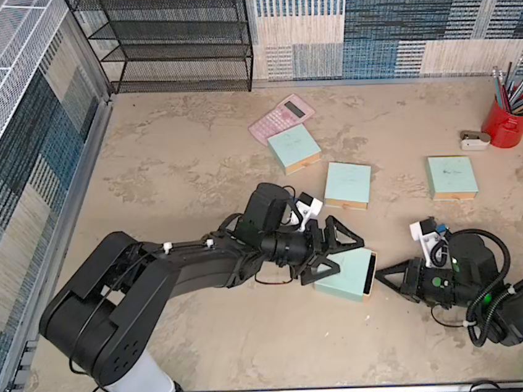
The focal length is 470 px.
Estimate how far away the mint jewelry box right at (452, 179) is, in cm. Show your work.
Actual size ≈ 11.1 cm
Opposite edges: (426, 179), (478, 179)
Size in the image = 478 - 426 = 52 px
Distance from the camera = focal length * actual size / size in the image = 470 * 11.1 / 52 = 100.3 cm
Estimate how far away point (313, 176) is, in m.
1.050
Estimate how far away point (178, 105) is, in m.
1.191
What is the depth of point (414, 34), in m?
1.168
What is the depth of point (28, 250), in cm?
93.2
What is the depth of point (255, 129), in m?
1.122
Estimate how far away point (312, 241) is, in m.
0.772
